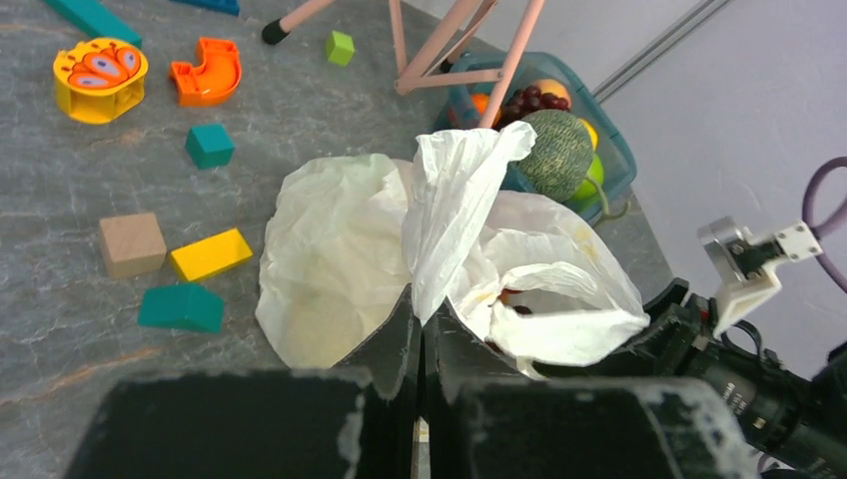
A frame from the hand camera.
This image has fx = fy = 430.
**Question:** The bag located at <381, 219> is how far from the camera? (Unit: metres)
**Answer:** The camera is 0.27m from the bag located at <381, 219>.

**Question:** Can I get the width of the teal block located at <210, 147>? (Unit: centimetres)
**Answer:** The teal block located at <210, 147>: about 4cm.

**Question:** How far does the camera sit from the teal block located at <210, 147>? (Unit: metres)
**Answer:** 0.34m from the camera.

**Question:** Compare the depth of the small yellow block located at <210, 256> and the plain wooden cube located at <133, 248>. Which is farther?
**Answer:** Looks like the small yellow block.

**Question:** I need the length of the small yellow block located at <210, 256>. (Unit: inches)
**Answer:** I'd guess 2in.

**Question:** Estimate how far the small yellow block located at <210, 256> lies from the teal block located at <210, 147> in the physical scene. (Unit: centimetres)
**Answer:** I get 9cm.

